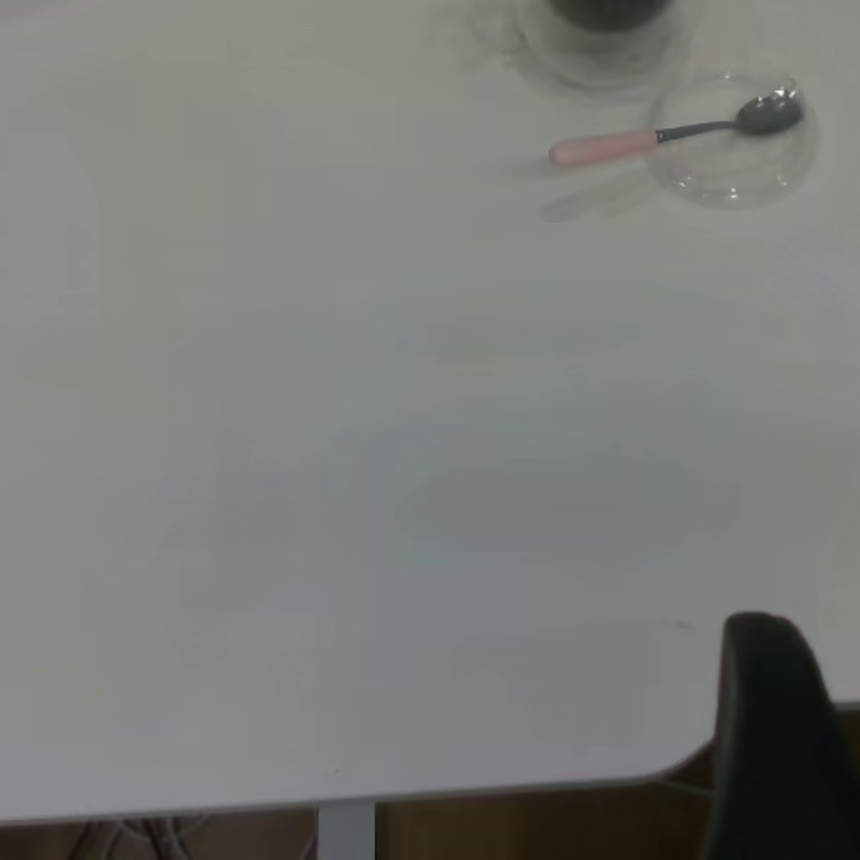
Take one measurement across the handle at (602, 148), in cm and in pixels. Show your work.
Actual size ~ 5.8 cm
Edges: (549, 156), (658, 141)
Size in the image = sqrt((658 - 549)**2 + (156 - 141)**2) = 110 px
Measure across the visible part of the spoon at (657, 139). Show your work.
Actual size ~ 13.4 cm
Edges: (552, 164), (801, 106)
Size in the image = sqrt((801 - 552)**2 + (164 - 106)**2) = 256 px
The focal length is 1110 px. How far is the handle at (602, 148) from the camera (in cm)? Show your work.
Distance = focal length * actual size / size in the image = 1110 * 5.8 / 110 = 58.5 cm
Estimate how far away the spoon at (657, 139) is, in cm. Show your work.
Distance = focal length * actual size / size in the image = 1110 * 13.4 / 256 = 58.1 cm
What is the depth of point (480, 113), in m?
0.598
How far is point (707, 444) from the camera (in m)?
0.512
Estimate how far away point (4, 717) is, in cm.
47.2
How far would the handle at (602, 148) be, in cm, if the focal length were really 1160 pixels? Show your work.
Distance = focal length * actual size / size in the image = 1160 * 5.8 / 110 = 61.2 cm
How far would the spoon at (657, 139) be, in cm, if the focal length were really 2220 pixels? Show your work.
Distance = focal length * actual size / size in the image = 2220 * 13.4 / 256 = 116.2 cm
